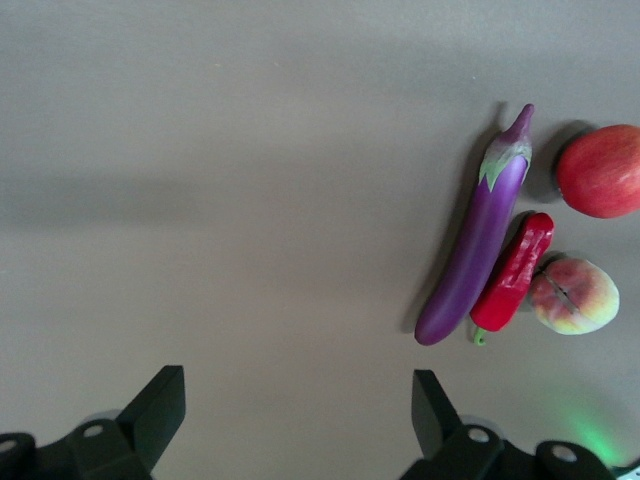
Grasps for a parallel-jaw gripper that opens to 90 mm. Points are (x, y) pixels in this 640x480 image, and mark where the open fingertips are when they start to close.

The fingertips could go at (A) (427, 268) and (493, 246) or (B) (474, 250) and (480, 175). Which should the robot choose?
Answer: A

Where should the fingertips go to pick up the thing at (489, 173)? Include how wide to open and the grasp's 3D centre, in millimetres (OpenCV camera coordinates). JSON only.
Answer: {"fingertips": [[438, 216], [514, 215]], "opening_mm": 80, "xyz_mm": [145, -27, 364]}

